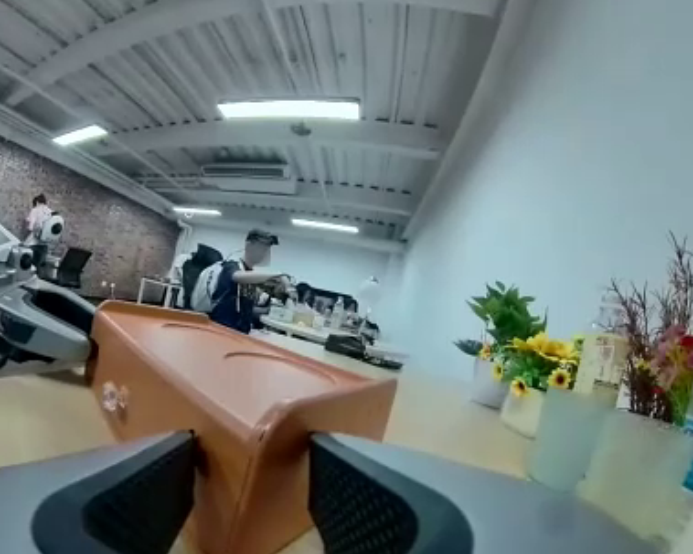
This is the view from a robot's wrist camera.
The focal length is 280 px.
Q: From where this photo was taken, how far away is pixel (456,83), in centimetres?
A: ~228 centimetres.
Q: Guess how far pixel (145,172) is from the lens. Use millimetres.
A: ~4177 millimetres.
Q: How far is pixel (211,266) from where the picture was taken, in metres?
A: ~2.22 metres.
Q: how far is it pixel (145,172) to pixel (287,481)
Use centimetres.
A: ~590 centimetres.
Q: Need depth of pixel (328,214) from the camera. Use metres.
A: ~5.28 metres.
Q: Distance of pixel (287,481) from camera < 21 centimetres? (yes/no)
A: Yes.
